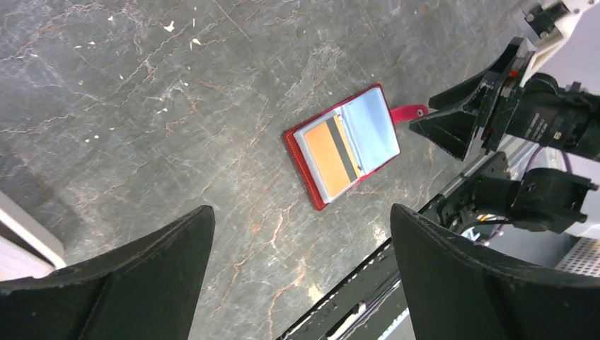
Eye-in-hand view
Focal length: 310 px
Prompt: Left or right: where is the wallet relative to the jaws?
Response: right

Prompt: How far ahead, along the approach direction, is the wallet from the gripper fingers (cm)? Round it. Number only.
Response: 18

